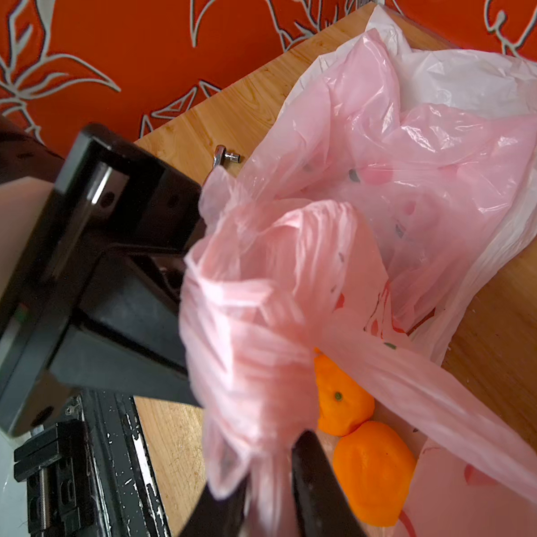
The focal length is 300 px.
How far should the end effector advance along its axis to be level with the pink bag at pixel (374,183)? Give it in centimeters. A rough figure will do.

Roughly 37 cm ahead of the tips.

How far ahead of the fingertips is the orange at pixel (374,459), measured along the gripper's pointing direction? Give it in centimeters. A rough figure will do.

About 11 cm.

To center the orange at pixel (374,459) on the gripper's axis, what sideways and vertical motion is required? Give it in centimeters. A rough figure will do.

Go 9 cm to the right and 18 cm down.

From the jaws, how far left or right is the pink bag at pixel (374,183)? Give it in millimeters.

145 mm to the right, roughly.

